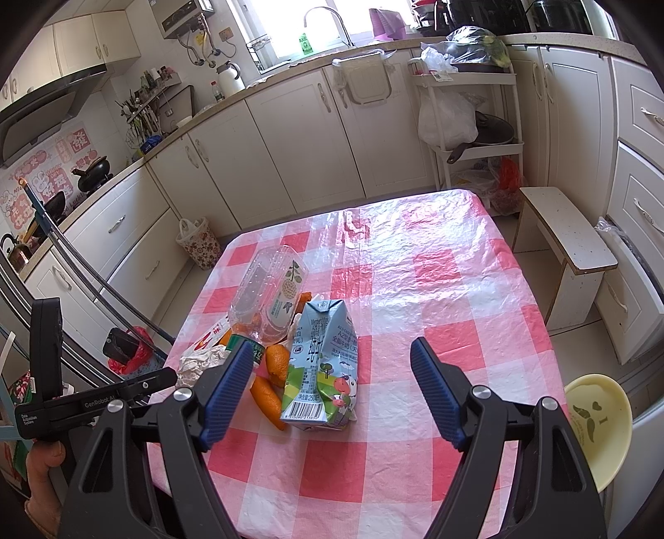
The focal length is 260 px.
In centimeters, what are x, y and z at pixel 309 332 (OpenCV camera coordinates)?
(-2.2, 5.3, 24.2)

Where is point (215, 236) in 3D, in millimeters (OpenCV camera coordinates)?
(-728, -256, 1462)

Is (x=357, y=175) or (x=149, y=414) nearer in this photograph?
(x=149, y=414)

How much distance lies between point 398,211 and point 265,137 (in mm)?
915

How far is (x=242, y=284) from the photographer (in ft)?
0.907

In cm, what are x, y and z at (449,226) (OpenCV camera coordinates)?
(17.1, -7.5, 34.1)

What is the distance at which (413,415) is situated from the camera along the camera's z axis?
0.188m

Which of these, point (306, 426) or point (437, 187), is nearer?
point (306, 426)

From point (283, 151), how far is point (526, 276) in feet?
3.703

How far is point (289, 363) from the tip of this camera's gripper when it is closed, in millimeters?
114

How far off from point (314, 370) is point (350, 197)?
110.8 cm

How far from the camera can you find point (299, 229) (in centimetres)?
46.9

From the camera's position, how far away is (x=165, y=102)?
1.181 meters

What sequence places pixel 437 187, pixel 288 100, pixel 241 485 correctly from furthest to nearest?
pixel 437 187 → pixel 288 100 → pixel 241 485

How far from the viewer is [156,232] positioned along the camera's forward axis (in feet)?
3.915

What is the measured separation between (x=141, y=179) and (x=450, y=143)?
1.544 m

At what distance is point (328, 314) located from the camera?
0.796 feet

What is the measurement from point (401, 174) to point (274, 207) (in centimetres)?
66.8

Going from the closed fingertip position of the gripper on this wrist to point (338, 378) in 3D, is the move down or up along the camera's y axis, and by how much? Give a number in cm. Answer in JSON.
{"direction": "down", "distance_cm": 4.9}

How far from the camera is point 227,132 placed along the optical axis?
3.292 feet

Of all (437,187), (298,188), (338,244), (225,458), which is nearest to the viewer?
(225,458)

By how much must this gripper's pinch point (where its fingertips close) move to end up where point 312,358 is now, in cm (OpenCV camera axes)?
(-1.9, 3.6, 9.4)

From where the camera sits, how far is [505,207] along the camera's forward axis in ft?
2.739

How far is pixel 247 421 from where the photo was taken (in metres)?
0.229

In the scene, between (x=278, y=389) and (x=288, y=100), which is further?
(x=288, y=100)

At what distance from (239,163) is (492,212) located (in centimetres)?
117.6

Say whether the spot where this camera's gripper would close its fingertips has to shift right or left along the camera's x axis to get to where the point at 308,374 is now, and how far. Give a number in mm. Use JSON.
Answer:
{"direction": "left", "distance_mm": 21}
